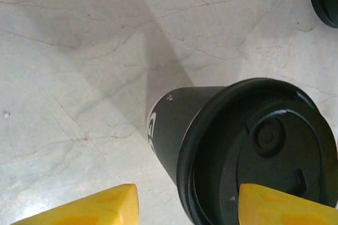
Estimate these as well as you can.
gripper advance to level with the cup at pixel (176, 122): 2.2 in.
